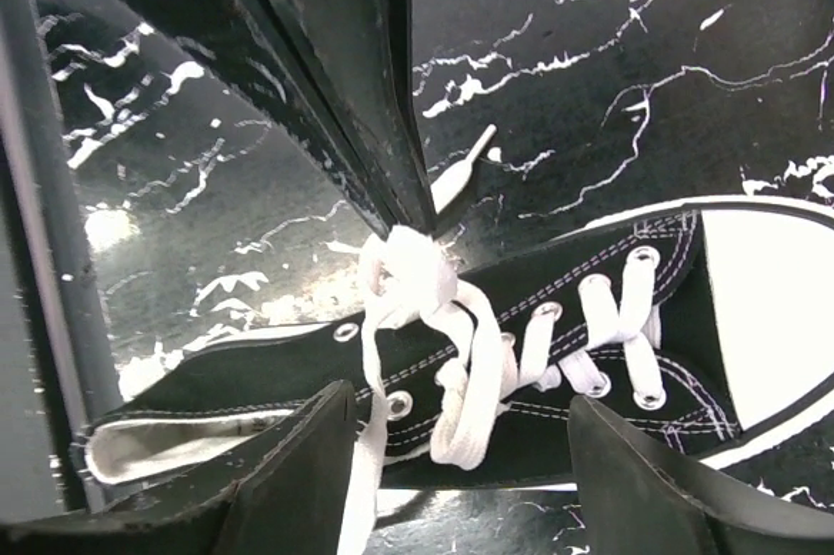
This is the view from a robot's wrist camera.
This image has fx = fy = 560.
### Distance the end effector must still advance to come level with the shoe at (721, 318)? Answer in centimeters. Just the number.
2.7

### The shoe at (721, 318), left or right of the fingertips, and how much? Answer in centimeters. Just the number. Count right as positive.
7.8

